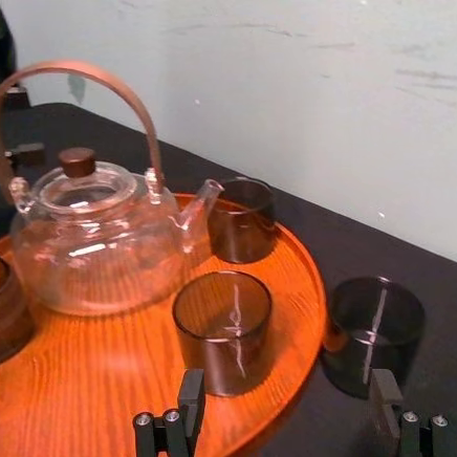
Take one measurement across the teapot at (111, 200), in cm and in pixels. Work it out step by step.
True size ≈ 18.4 cm
Endpoints: (75, 61), (139, 305)
Size in pixels = √((139 - 75)² + (305 - 61)²) = 252 px
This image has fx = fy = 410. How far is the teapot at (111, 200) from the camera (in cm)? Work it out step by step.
Distance = focal length · true size / size in pixels = 410 · 18.4 / 252 = 29.9 cm
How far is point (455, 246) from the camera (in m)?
0.411
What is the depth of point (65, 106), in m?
0.826
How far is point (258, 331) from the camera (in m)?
0.255
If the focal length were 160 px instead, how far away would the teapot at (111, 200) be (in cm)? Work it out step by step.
Distance = focal length · true size / size in pixels = 160 · 18.4 / 252 = 11.7 cm
